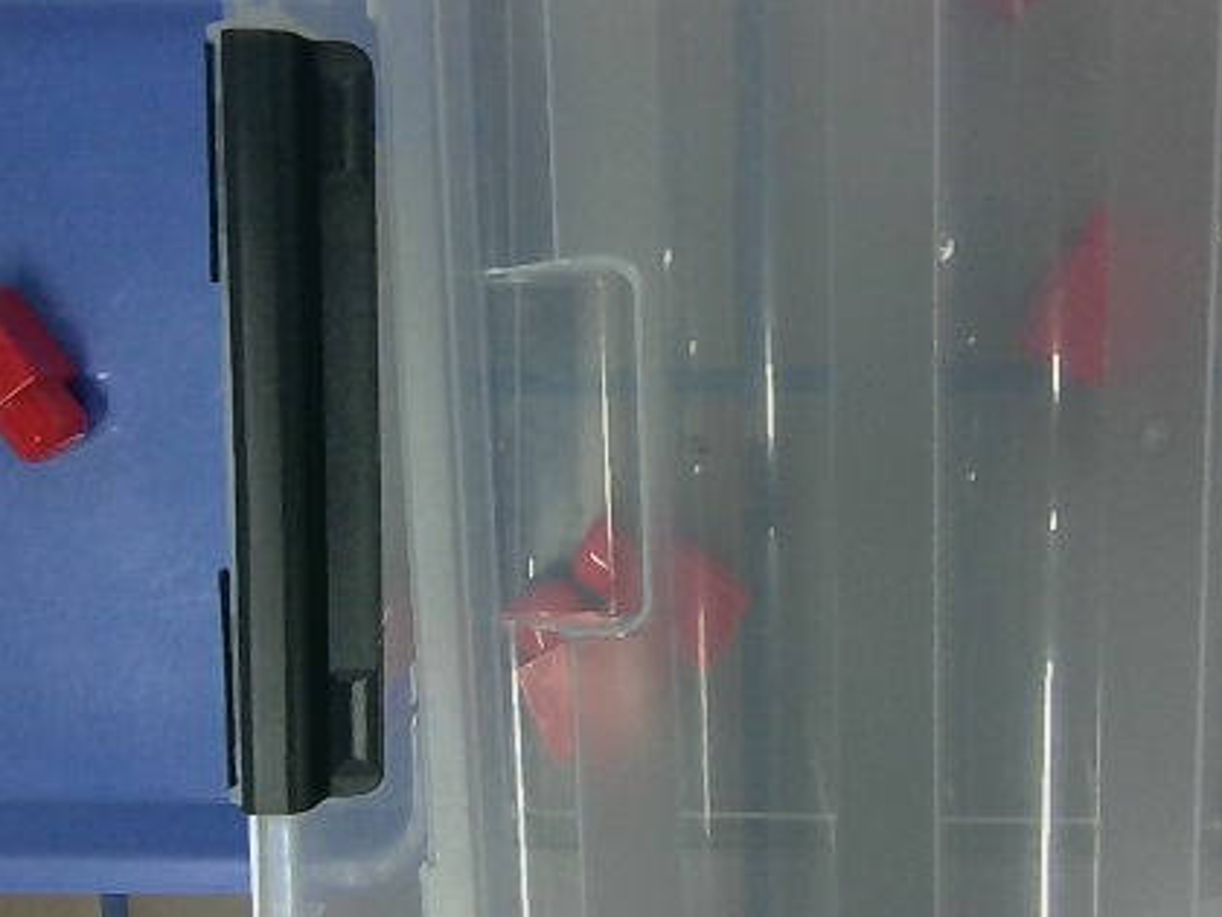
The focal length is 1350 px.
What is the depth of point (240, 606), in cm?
30.7
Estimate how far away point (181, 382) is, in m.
0.472
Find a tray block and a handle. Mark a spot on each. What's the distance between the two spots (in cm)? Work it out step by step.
Tray block: at (1, 374), depth ≈ 44.4 cm
Handle: at (301, 414), depth ≈ 30.2 cm
Offset in the image plane ≈ 13.8 cm
Depth offset = 44.4 - 30.2 = 14.2 cm
Total distance = √(offset in the image plane² + depth offset²) = √(13.8² + 14.2²) = 19.8 cm
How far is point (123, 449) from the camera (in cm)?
47.5
